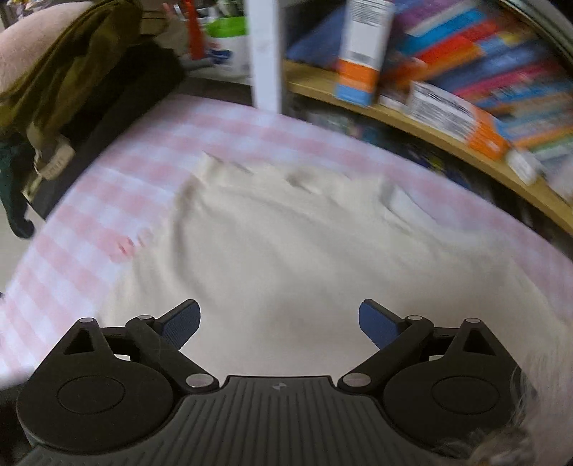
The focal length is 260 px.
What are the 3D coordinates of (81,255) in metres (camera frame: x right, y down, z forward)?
(-0.222, 0.019, 0.247)

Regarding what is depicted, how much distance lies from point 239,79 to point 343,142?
20.4 cm

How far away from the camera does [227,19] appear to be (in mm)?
329

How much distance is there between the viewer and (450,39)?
19.4 cm

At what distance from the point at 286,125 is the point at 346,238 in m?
0.18

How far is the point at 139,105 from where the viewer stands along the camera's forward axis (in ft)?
1.15

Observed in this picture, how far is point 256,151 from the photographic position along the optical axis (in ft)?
1.02

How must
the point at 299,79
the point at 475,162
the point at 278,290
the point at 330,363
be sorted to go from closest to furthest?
the point at 330,363
the point at 278,290
the point at 475,162
the point at 299,79

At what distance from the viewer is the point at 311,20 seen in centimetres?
26.6

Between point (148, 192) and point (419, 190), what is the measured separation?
319 mm

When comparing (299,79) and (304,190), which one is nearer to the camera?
(304,190)

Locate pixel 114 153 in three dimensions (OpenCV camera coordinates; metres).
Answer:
(-0.236, -0.125, 0.323)

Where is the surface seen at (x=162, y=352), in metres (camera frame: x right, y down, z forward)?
(-0.032, 0.032, 0.066)

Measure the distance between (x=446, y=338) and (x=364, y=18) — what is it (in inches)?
10.56

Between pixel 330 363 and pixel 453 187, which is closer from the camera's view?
pixel 330 363

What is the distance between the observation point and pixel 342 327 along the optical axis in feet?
0.70

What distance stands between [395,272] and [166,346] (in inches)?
8.63

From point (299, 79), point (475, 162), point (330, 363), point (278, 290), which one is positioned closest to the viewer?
point (330, 363)

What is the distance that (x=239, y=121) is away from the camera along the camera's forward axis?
0.34m

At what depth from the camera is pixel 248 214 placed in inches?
10.51

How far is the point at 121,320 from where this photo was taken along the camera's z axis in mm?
214

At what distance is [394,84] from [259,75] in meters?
0.17
